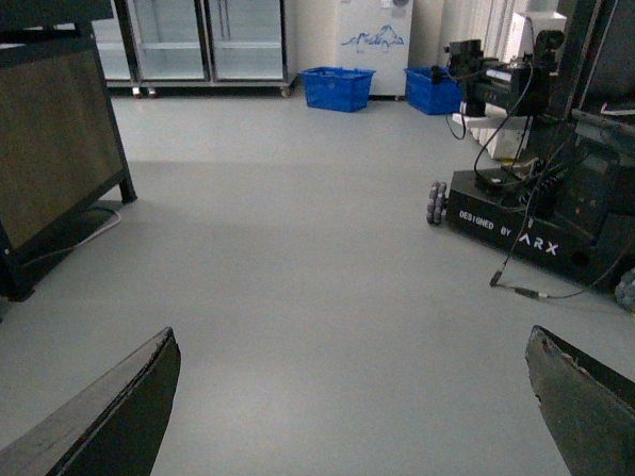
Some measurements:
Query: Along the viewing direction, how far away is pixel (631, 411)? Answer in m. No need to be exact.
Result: About 0.07 m.
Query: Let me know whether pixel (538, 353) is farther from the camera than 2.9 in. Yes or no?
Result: Yes.
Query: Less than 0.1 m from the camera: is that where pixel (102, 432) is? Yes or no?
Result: Yes.
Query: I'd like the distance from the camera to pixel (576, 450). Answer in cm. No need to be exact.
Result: I'd estimate 8 cm.
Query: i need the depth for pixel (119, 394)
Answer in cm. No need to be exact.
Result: It's about 7 cm away.
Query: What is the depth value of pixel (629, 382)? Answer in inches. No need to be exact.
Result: About 3 in.
